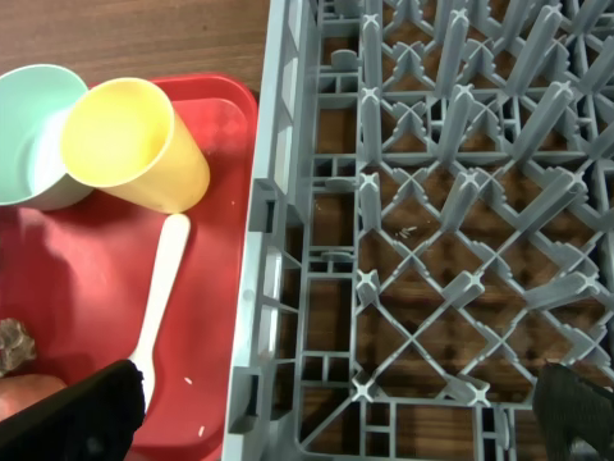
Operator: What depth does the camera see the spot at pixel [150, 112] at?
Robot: 29.1 cm
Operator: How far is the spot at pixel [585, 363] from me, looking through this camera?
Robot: 23.4 cm
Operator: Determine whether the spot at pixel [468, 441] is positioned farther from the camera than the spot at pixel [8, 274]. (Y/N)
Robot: N
